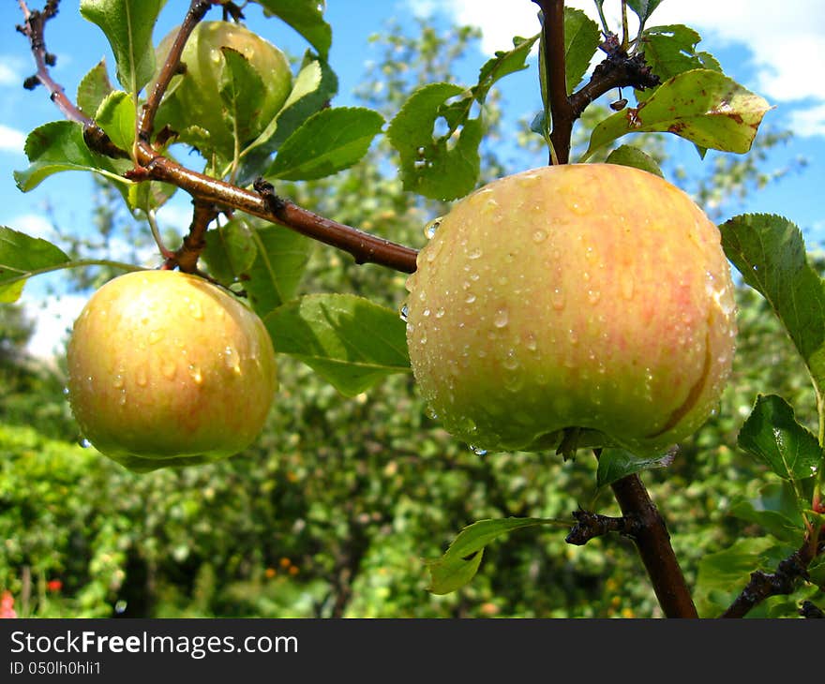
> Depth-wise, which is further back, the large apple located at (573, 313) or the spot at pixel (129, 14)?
The spot at pixel (129, 14)
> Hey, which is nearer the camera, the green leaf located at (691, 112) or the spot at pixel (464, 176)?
The green leaf located at (691, 112)
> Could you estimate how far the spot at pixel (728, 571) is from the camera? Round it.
About 47 cm
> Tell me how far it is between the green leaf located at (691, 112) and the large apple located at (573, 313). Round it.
About 7 cm
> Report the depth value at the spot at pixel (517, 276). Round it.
About 30 cm
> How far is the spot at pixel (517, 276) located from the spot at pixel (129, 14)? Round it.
About 18 cm
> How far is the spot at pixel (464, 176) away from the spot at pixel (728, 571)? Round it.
About 19 cm
